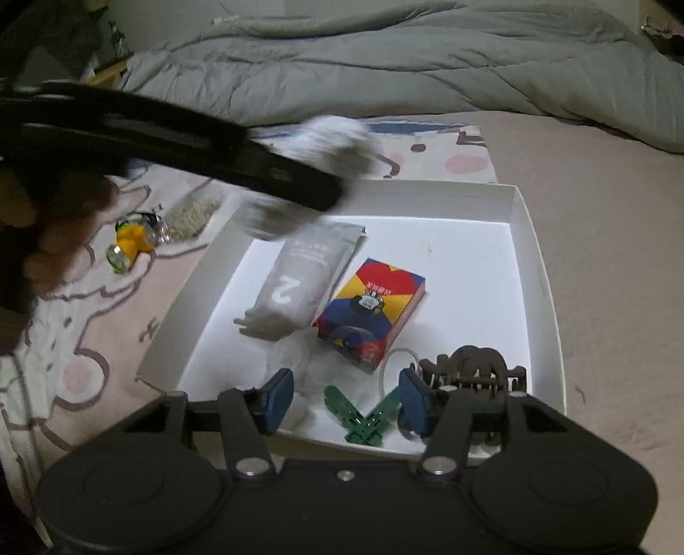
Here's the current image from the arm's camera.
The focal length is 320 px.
If I'm looking through this camera, how far away is the grey duvet located at (385, 64) (centimetres)? Just the number.
56.1

Along the viewing direction, how far away is the green clip located at (361, 421) (centimetres)? Just the number.
20.4

The yellow headlamp located at (131, 243) is how far from the camera (centimetres)? Just the number.
39.1

From the camera, how far is the surface at (372, 213) (centimetres)? Just the number.
36.6

Depth estimate for the colourful card pack located at (372, 312), please. Report lengths in centimetres. Just the number.
25.5

Compare the box located at (539, 273) with the surface at (570, 170): which one is closer to the camera?
box located at (539, 273)

